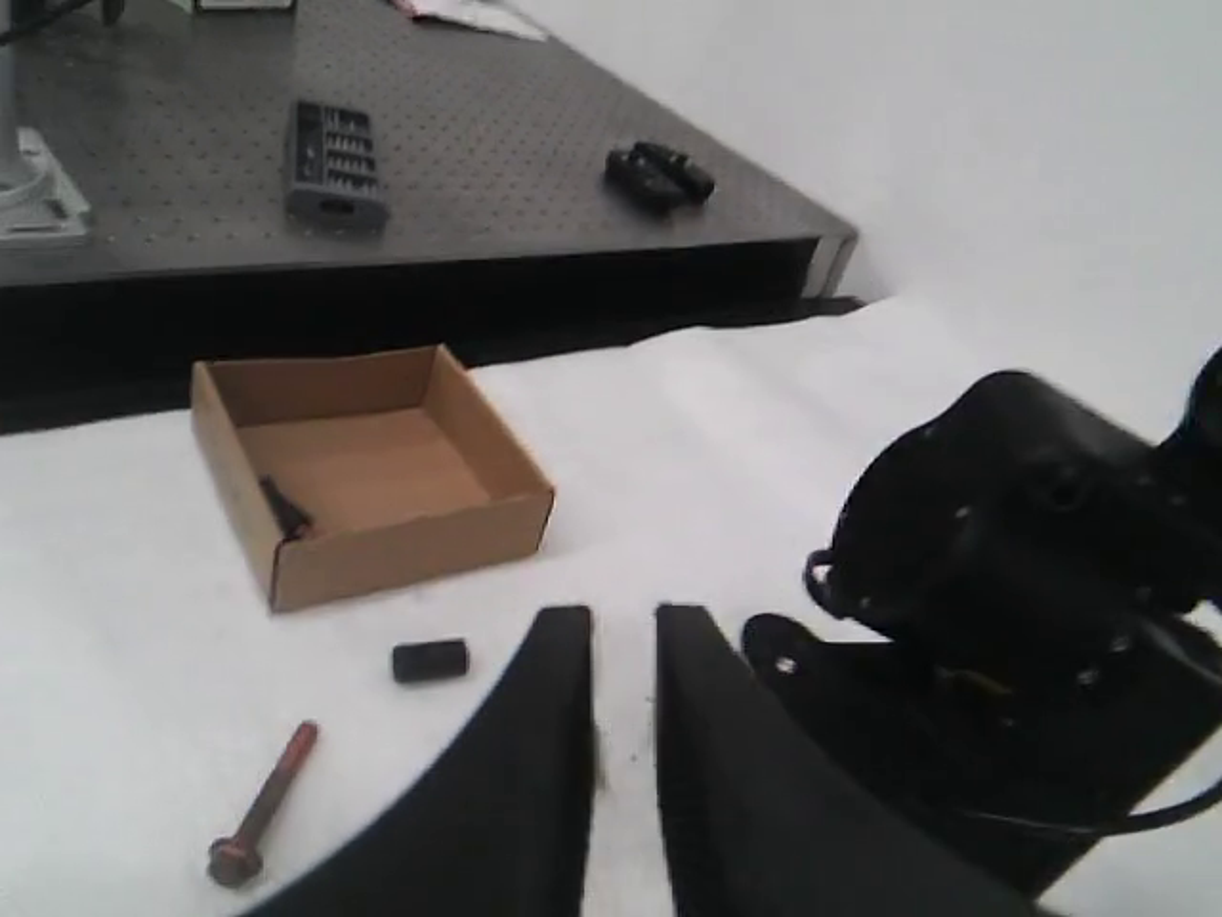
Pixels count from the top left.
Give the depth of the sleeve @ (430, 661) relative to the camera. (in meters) roughly 0.440 meters
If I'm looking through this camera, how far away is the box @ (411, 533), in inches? roughly 18.5 inches
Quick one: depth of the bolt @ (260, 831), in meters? roughly 0.360 meters
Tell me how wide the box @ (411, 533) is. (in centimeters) roughly 15.8 centimeters
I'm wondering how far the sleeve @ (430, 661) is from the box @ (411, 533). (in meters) roughly 0.065 meters
